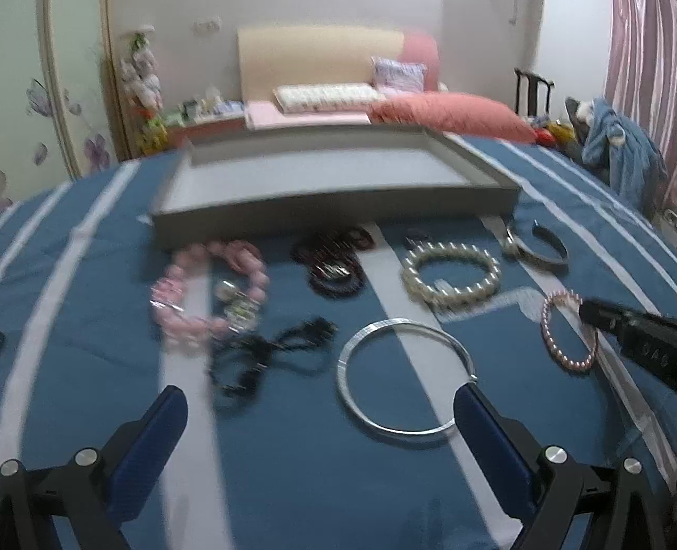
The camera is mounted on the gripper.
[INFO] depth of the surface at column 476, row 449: 8.2 cm.
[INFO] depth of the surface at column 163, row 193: 23.6 cm.
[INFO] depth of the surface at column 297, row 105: 166.2 cm.
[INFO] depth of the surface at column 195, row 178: 32.5 cm.
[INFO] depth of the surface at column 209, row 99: 178.1 cm.
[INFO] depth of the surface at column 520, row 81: 194.1 cm.
